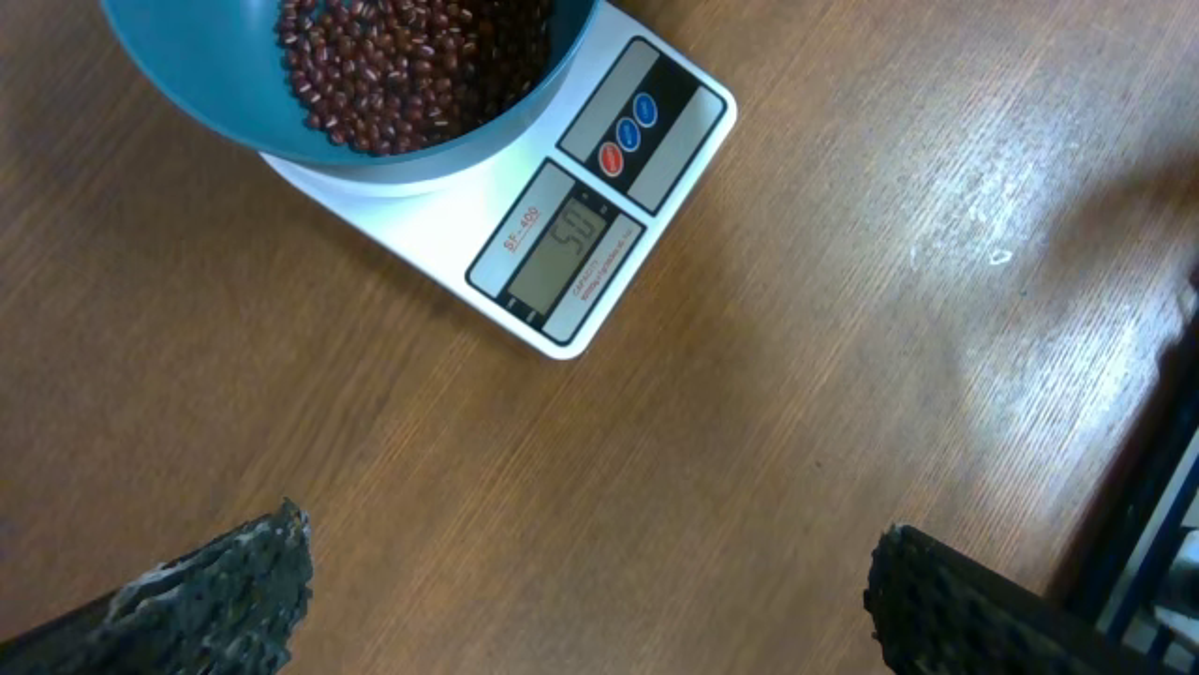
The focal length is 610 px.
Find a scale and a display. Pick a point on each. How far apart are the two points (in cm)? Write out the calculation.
Scale: pixel (531, 231), depth ~ 27.4 cm
Display: pixel (576, 227), depth ~ 27.7 cm
Difference across the image ~ 2.0 cm
Depth difference = 27.7 - 27.4 = 0.3 cm
Total distance = sqrt(difference across the image**2 + depth difference**2) = sqrt(2.0**2 + 0.3**2) = 2.0 cm
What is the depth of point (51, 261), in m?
0.28
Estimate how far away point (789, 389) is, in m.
0.29
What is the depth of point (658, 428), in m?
0.29
